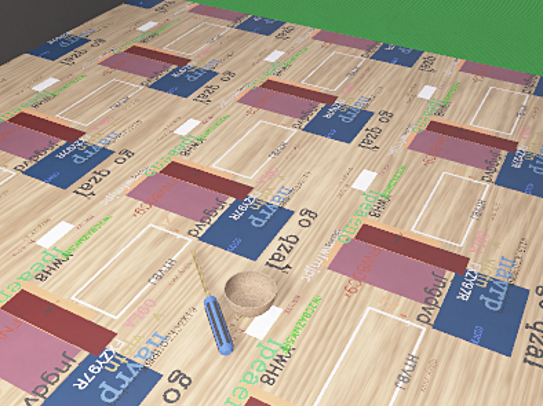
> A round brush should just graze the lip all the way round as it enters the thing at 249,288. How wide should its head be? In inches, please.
2
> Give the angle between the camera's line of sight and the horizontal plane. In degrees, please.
38
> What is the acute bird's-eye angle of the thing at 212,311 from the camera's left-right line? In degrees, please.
72
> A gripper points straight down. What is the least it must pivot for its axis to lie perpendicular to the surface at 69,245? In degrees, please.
0
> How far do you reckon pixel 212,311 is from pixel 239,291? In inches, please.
2
